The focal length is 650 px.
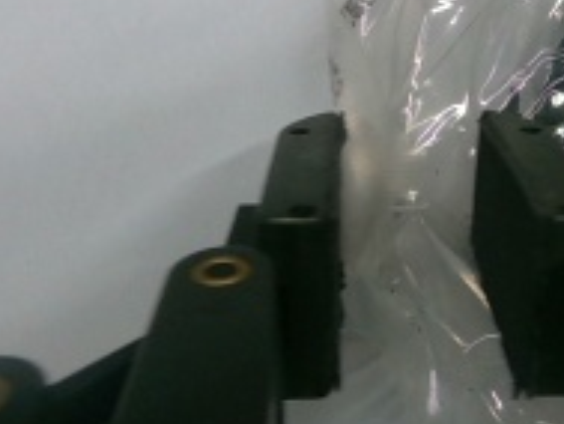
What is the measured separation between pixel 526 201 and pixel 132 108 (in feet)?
0.245

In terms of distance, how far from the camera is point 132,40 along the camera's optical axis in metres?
0.127

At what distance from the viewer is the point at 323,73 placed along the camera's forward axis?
124 millimetres

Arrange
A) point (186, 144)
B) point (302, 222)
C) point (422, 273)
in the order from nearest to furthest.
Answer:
point (302, 222), point (422, 273), point (186, 144)

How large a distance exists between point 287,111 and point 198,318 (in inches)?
2.46

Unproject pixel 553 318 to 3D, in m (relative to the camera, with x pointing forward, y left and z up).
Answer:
(0.072, -0.032, -0.012)

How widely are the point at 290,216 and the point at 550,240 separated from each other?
0.097ft

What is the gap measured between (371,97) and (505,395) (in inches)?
1.95

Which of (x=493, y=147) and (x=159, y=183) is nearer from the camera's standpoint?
(x=493, y=147)

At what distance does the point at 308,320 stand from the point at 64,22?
3.31 inches

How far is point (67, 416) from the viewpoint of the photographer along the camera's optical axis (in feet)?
0.213

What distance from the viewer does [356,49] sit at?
107mm

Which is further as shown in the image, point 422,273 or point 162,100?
point 162,100

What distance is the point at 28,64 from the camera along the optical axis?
0.126 meters

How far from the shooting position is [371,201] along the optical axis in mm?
97

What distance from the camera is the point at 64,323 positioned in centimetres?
10.8

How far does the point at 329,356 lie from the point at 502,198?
30 mm

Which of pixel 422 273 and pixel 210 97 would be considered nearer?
pixel 422 273

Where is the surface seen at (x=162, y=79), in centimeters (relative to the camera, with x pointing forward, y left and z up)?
(12.3, 2.1, 2.4)

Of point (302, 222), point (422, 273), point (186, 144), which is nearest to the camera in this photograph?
point (302, 222)

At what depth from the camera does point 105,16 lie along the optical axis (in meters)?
0.129

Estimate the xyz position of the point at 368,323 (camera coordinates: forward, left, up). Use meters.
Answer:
(0.094, -0.013, -0.016)

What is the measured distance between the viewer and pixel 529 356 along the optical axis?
7.5cm
